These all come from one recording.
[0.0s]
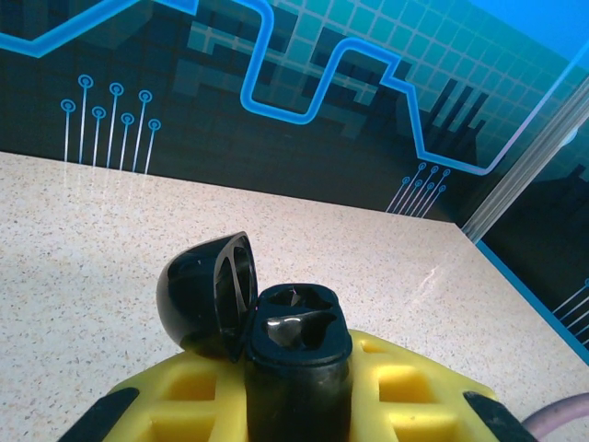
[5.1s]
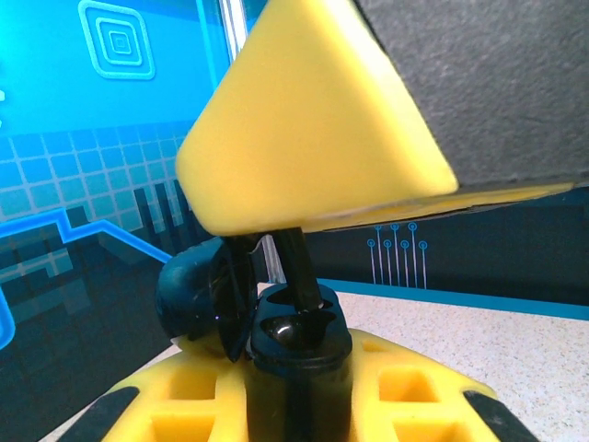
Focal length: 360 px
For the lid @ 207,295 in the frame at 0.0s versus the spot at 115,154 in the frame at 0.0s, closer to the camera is the lid @ 207,295 in the frame at 0.0s.
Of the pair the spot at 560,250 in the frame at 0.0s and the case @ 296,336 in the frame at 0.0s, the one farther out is the spot at 560,250 in the frame at 0.0s.
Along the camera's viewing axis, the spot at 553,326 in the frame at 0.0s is 70.6 centimeters out.
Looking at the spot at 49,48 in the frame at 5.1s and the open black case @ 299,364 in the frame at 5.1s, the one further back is the spot at 49,48 in the frame at 5.1s.
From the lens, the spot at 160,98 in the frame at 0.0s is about 50.9 centimeters away.
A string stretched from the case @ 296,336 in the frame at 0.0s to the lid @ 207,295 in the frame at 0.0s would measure 2.5 centimeters.
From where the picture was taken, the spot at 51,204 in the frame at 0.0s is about 44.4 centimeters away.
